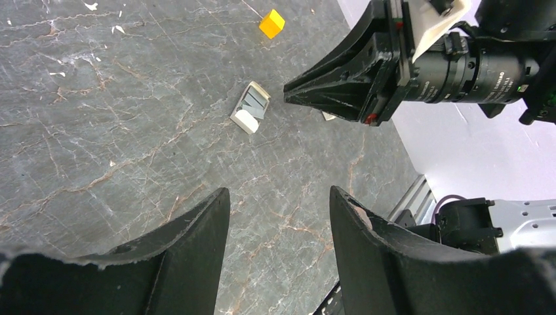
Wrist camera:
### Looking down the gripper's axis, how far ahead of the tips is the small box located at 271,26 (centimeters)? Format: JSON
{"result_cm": 32.5}

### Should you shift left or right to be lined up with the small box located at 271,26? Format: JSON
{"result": "left"}

